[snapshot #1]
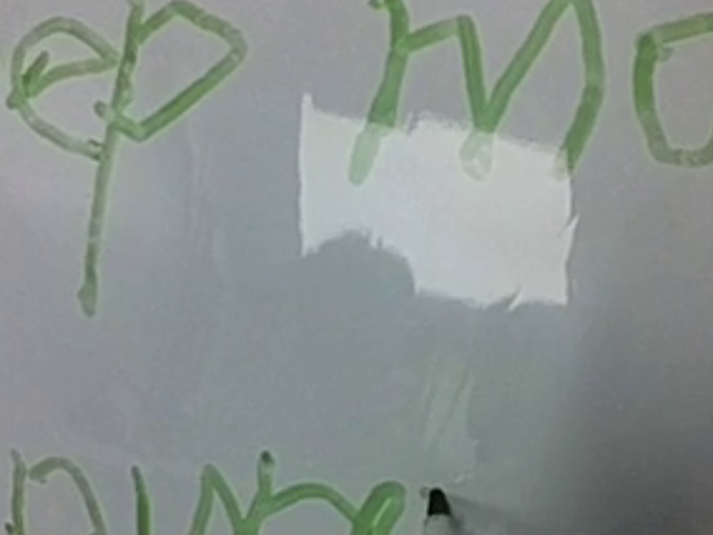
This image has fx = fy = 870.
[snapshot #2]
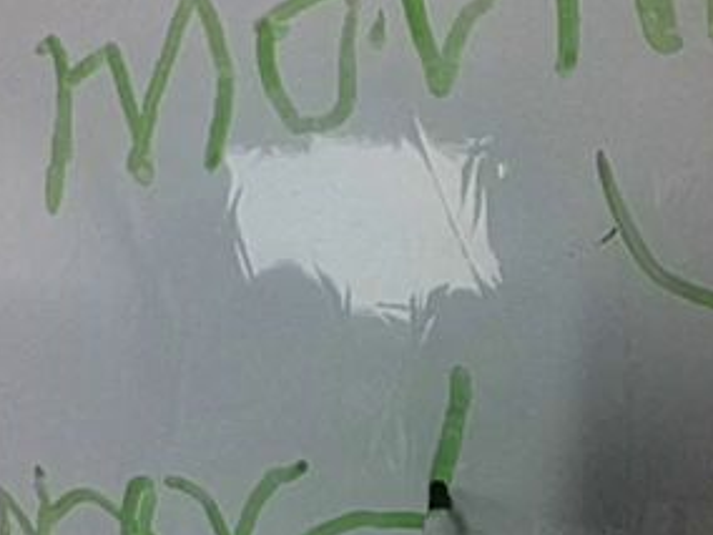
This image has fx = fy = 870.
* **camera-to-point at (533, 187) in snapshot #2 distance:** 11.9 cm
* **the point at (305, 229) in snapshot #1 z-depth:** 13.0 cm
